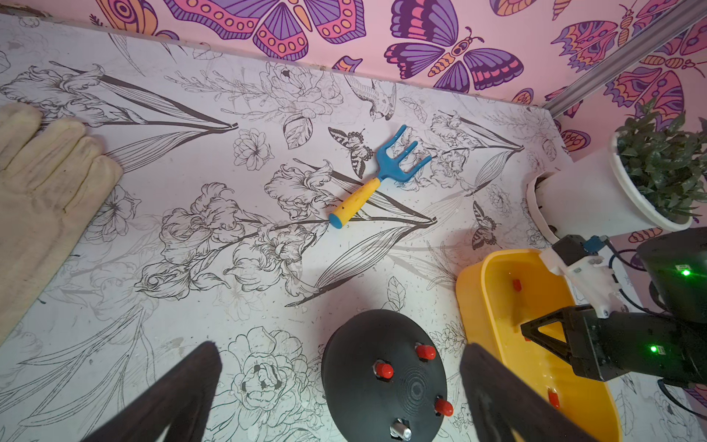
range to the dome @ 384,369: 20 centimetres
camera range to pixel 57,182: 26 centimetres
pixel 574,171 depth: 45 centimetres
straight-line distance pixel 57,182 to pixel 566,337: 60 centimetres
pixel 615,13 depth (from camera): 48 centimetres
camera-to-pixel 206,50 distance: 39 centimetres
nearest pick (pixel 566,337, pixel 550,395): Pixel 566,337
